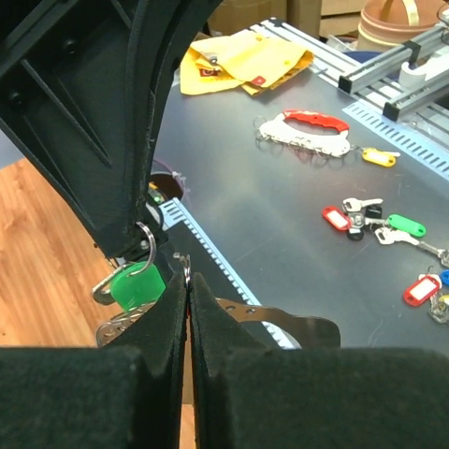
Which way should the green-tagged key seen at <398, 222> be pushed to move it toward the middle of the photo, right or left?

left

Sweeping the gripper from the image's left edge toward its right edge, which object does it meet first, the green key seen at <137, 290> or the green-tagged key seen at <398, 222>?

the green key

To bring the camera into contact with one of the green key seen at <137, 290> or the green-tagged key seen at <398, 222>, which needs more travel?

the green-tagged key

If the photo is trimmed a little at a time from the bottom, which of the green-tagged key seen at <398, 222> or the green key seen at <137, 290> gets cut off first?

the green key

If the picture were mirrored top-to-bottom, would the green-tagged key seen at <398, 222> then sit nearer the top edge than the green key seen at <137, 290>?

no

